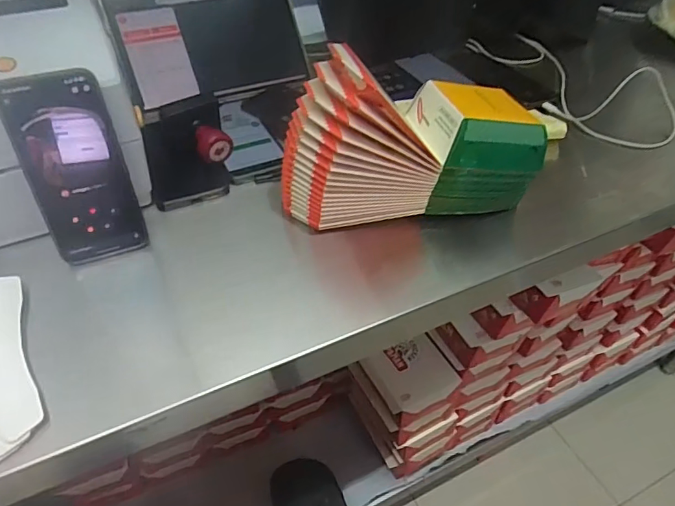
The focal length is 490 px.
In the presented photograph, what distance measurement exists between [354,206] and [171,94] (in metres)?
0.338

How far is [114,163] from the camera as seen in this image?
17.20 inches

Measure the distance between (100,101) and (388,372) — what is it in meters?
0.533

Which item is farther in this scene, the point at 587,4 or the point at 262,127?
the point at 587,4

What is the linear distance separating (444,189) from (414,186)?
29 millimetres

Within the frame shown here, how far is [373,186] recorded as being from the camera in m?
0.465

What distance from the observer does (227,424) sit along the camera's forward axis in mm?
891

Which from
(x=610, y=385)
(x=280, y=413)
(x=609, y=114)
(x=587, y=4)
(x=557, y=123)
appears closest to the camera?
(x=557, y=123)

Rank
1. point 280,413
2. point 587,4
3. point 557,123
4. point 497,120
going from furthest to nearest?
point 280,413 → point 587,4 → point 557,123 → point 497,120

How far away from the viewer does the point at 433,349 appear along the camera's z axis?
0.763 metres

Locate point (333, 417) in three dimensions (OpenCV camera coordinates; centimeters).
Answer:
(-0.7, 33.2, 99.1)

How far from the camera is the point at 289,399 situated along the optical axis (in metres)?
0.918

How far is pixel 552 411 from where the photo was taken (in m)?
1.050

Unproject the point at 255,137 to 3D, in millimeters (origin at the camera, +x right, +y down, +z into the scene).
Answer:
(-102, -144, 610)

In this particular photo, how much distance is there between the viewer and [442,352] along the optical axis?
760 mm

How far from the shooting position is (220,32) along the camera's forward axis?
67.8cm

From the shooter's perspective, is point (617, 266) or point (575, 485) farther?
point (575, 485)

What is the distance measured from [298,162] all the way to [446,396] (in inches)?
18.97

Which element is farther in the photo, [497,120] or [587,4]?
[587,4]

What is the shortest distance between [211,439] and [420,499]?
471 mm

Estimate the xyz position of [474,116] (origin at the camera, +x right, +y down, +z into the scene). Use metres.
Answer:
(0.124, -0.124, 0.443)

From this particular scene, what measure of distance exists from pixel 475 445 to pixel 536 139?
72.2cm

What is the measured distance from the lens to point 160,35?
2.126 ft
